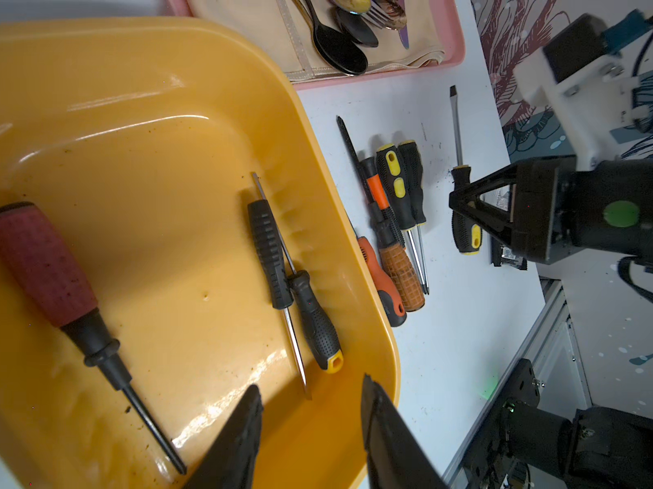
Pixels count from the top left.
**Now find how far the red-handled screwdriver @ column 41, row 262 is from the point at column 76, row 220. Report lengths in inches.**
The distance is about 1.2 inches.

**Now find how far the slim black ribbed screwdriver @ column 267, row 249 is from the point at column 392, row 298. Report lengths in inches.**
The distance is about 4.8 inches.

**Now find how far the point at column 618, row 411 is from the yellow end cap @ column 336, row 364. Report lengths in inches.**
The distance is about 14.1 inches.

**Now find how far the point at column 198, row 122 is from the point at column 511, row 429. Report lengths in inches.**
The distance is about 18.8 inches.

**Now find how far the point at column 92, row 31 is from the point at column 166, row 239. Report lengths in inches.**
The distance is about 3.9 inches.

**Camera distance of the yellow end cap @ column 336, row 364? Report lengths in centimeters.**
I'd estimate 21.0 centimeters.

